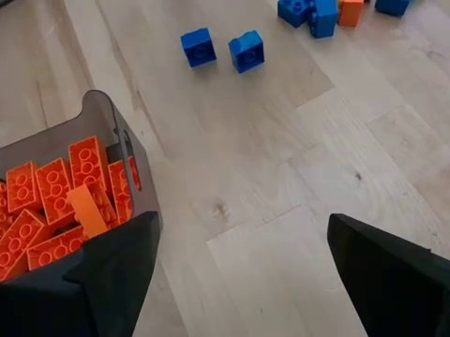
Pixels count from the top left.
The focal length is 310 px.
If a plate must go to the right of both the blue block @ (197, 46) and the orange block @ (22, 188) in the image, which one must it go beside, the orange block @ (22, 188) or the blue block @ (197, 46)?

the blue block

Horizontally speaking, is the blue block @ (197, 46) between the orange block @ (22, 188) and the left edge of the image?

no

